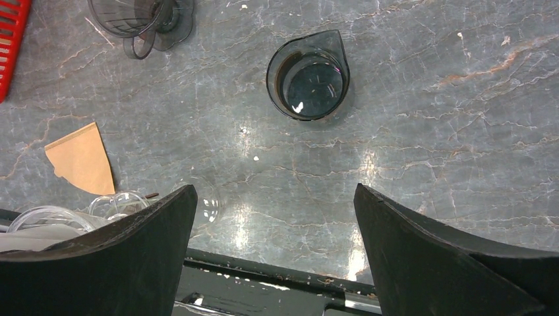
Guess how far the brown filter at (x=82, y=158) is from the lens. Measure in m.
It's 0.458 meters away.
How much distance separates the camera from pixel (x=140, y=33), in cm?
Roughly 32.3 centimeters from the viewpoint.
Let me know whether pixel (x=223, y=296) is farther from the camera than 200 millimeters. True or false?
true
